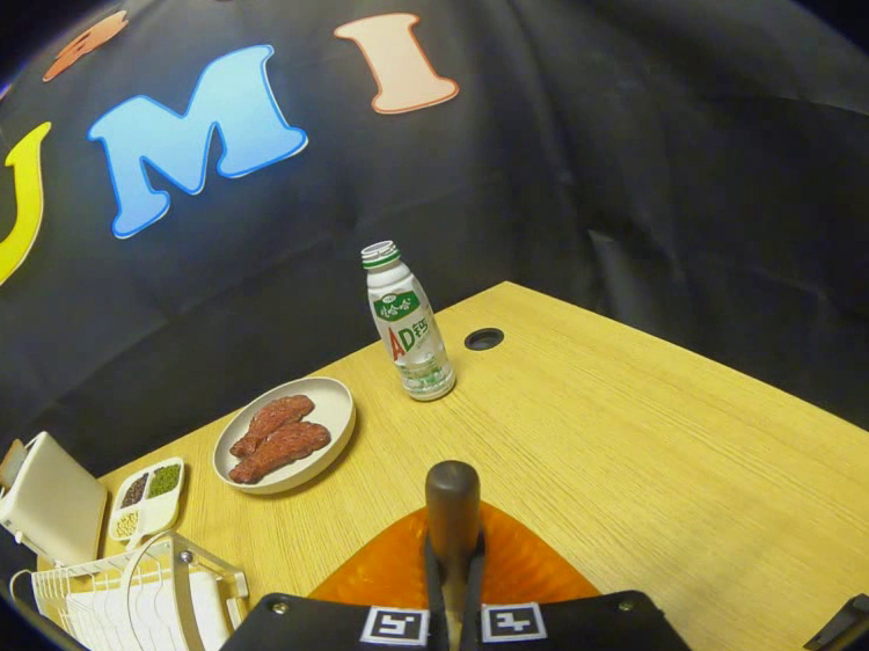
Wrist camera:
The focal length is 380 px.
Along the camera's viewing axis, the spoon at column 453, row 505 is 9 centimeters out.
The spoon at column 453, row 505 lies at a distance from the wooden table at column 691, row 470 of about 22 centimeters.
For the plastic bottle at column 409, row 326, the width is 6 centimeters.
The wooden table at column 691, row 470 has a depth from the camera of 23 centimeters.
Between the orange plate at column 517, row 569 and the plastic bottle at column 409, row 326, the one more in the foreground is the orange plate.
